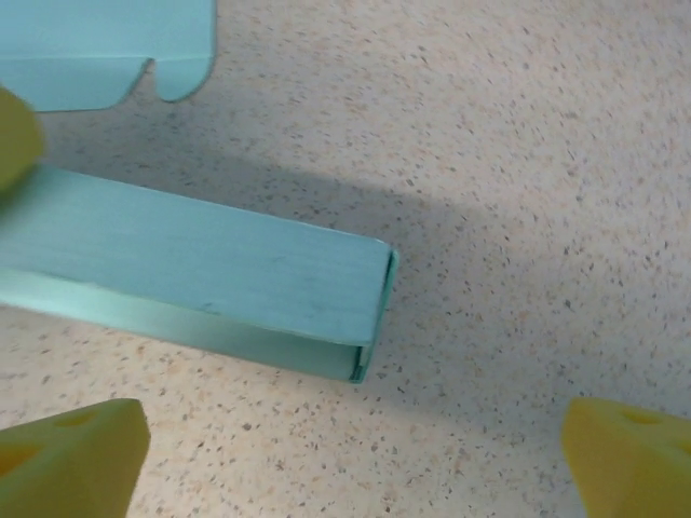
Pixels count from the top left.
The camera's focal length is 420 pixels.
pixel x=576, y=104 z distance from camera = 277 mm
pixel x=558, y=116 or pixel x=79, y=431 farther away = Pixel x=558, y=116
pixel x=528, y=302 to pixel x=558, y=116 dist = 131 mm
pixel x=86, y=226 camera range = 117 mm
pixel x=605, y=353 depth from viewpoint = 223 mm
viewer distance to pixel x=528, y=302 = 231 mm
